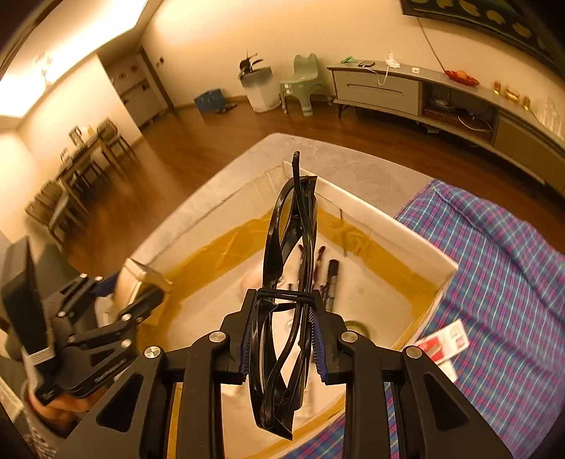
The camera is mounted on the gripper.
The surface at <262, 136> has a depth from the camera of 1.60 m.
The range from the camera to the surface at <233, 182> is 0.47 m.
From the lens, the surface at <245, 134> is about 1.71 m away.
From the viewpoint of this photo, the surface at <269, 395> is 0.08 m away.
In this photo, of the surface at <182, 151> and the surface at <317, 94>, the more distant one is the surface at <182, 151>.
The camera sees the surface at <157, 310> at a depth of 0.18 m.
